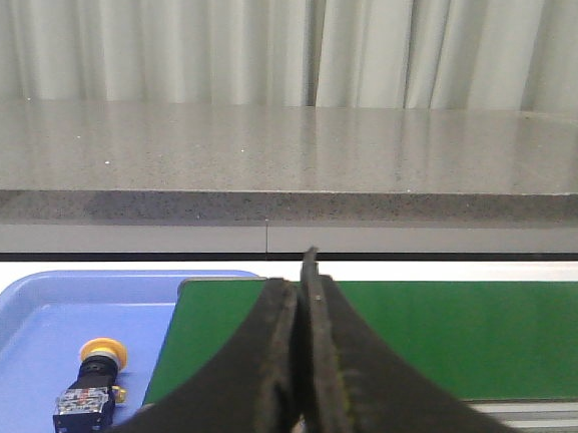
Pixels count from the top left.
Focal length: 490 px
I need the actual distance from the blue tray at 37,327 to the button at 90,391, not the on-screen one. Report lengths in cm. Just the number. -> 15.3
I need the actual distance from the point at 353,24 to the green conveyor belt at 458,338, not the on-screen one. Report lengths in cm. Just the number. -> 91.9
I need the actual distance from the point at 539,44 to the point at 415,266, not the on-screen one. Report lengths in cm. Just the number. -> 82.6
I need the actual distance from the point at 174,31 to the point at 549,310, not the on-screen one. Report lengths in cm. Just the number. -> 99.4
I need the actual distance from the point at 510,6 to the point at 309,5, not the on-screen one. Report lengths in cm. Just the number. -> 46.2
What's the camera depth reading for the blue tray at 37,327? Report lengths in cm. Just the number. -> 49.5
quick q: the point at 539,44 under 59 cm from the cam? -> no
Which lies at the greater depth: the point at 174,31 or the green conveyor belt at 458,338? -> point at 174,31
